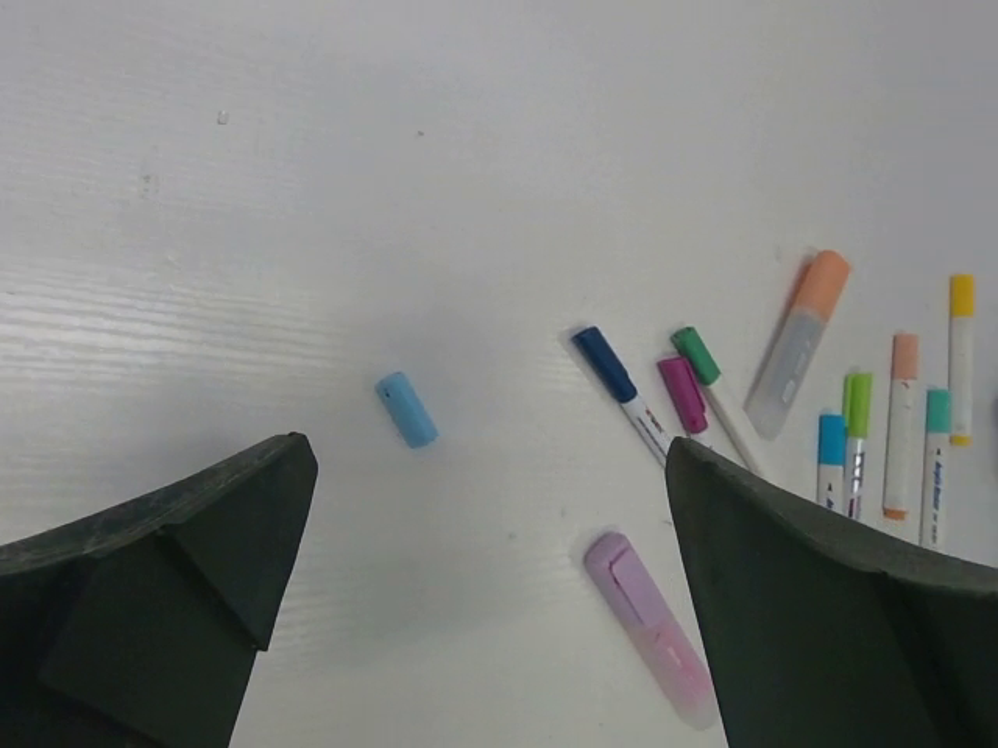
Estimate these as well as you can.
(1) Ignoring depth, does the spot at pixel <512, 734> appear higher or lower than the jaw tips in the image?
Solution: Lower.
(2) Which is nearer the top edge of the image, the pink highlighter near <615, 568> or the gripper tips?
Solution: The gripper tips.
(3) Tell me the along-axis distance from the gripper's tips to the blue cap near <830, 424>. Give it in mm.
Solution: 128 mm.
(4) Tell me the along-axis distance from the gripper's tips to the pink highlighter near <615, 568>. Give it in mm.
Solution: 27 mm.
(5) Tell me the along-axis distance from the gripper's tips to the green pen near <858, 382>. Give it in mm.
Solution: 155 mm.
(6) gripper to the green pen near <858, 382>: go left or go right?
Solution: Right.
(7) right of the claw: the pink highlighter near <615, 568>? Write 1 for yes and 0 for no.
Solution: 1
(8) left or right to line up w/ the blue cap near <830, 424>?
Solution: Right.
